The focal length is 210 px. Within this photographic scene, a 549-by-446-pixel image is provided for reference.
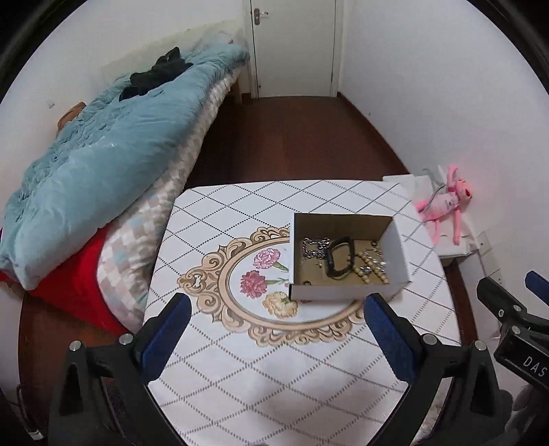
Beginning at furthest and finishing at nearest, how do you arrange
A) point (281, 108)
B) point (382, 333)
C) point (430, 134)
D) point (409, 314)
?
point (281, 108)
point (430, 134)
point (409, 314)
point (382, 333)

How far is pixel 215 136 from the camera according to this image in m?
1.436

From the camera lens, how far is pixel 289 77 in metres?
1.695

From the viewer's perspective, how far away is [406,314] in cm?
28.5

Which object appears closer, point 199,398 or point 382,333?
point 382,333

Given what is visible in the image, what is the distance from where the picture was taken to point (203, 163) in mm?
1242

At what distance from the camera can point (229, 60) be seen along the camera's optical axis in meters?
1.052

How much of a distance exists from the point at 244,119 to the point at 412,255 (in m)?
1.678

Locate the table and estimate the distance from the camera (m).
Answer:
(240, 371), 0.253 m

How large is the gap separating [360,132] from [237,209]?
1.474m

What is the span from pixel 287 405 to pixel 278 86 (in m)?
2.348

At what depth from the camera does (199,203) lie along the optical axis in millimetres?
437

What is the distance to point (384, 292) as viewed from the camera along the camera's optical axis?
278 millimetres

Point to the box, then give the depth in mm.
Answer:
(347,271), 319 mm

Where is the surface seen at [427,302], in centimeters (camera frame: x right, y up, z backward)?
(27.0, -12.4, -29.0)

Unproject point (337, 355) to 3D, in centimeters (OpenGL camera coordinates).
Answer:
(9.0, -17.8, -26.1)

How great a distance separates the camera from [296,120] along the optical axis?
1.542 meters

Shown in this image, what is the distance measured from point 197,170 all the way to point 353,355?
1.254 metres

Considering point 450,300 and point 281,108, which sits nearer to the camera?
point 450,300

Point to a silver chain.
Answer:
[314, 248]
